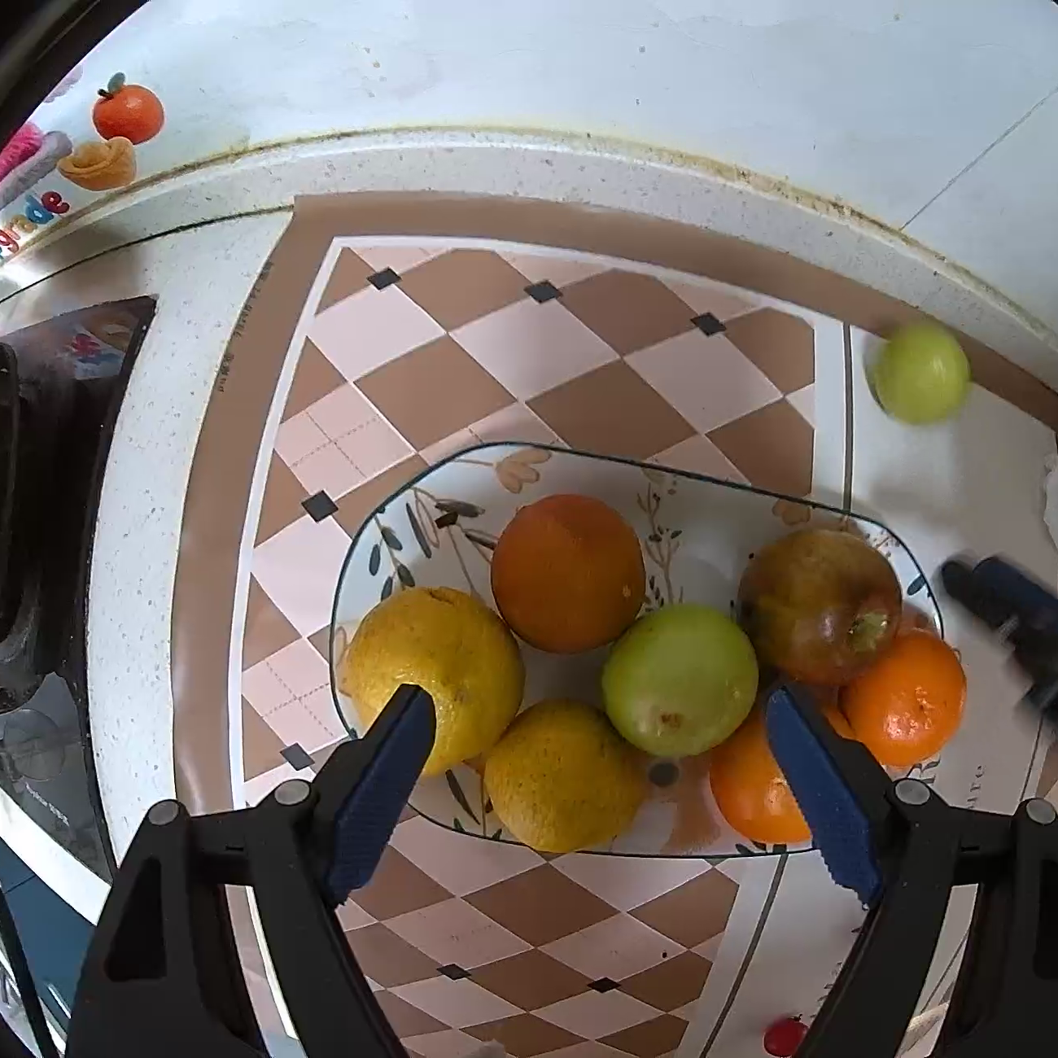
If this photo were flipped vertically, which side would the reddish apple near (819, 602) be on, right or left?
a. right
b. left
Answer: a. right
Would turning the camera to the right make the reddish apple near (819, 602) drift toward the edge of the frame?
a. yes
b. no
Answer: b. no
